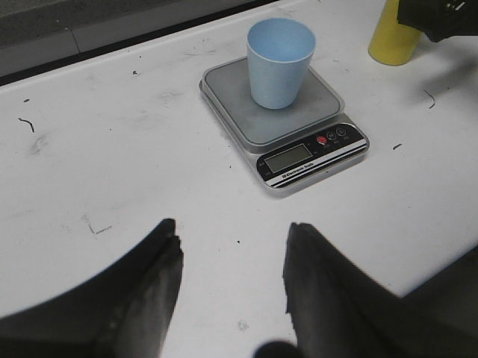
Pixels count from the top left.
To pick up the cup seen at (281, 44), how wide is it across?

6.5 centimetres

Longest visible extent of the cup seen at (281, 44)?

10.0 centimetres

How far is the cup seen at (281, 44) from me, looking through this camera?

43.3 centimetres

